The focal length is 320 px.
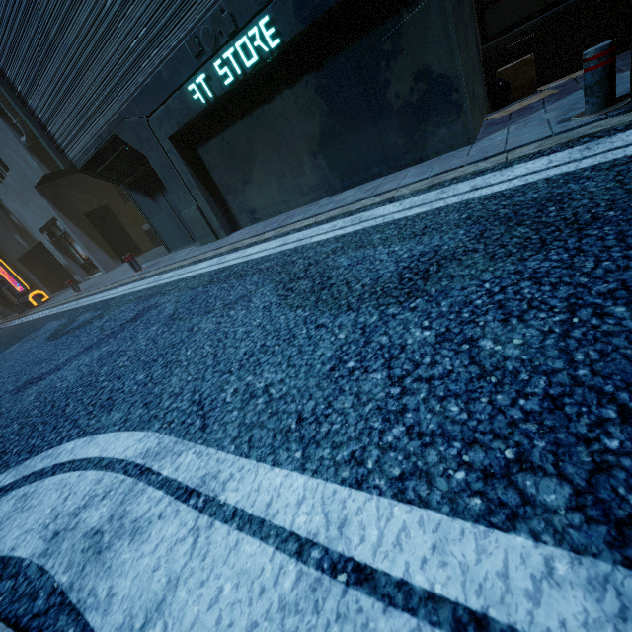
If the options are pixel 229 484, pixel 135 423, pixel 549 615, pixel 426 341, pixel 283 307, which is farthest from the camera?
pixel 283 307

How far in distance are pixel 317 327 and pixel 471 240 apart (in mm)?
1255

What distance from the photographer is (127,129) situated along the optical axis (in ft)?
21.6

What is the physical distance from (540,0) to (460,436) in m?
7.93

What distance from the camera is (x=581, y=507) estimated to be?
822 millimetres

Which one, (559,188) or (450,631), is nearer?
(450,631)

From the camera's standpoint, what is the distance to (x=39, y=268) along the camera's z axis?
698 inches

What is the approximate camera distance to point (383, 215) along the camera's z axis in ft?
11.8

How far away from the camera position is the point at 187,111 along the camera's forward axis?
224 inches

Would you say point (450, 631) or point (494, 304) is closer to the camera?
point (450, 631)

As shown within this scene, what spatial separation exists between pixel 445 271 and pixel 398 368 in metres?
0.89

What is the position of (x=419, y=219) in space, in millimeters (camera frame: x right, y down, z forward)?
(985, -919, 3018)

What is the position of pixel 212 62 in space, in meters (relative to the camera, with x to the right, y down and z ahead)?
(-1.62, -3.98, 4.96)

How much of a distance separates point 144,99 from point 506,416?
7.61 metres

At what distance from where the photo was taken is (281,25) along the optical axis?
14.0 feet

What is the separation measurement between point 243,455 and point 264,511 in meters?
0.33

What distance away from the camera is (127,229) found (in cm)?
1519

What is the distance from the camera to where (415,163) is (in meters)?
4.81

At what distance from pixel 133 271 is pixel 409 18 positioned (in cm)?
945

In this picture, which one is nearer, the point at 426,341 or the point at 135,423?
the point at 426,341

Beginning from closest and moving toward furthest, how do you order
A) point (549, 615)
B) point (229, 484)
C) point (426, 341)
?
point (549, 615), point (229, 484), point (426, 341)

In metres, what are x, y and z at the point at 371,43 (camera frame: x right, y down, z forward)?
(0.73, -3.58, 4.16)

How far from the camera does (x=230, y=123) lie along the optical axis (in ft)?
18.9
